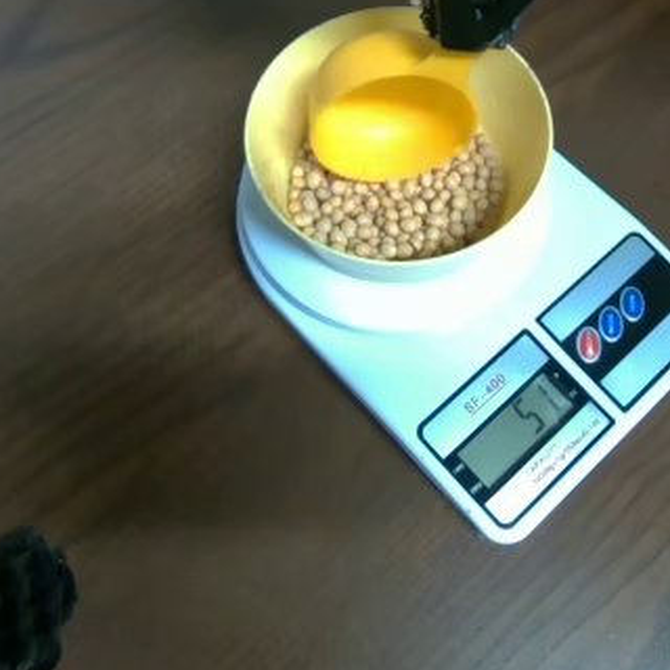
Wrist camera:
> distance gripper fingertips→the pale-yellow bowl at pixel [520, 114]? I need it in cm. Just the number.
23.3
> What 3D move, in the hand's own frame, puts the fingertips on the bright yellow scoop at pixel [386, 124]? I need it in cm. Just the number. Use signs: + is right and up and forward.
-0.1, 2.9, 19.9
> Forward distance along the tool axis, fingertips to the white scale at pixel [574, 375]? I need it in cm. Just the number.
18.5
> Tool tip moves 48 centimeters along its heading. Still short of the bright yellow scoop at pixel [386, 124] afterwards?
no
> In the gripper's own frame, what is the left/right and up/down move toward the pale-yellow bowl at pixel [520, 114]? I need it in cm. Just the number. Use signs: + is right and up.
5.4, 3.0
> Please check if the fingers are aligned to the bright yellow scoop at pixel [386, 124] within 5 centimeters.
yes
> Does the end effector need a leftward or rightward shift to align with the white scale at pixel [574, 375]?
right
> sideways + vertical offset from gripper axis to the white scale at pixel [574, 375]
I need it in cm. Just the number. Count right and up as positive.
8.0, -7.3
